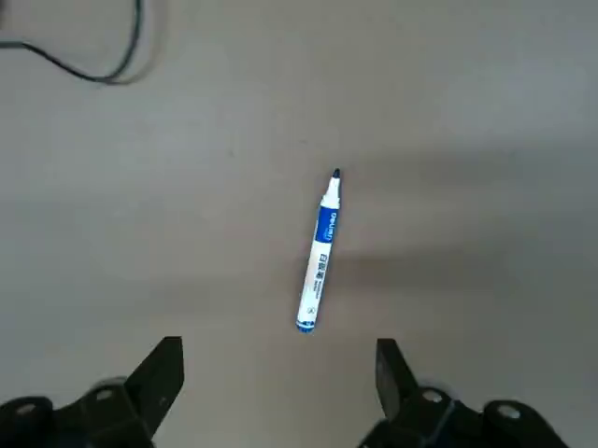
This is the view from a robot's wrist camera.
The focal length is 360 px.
left or right of the jaws: the marker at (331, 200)
a) left
b) right
Answer: b
Quick check: fingertips to the marker, along the approach axis, how far?
a) 189 millimeters
b) 131 millimeters
c) 274 millimeters
d) 397 millimeters
Answer: b
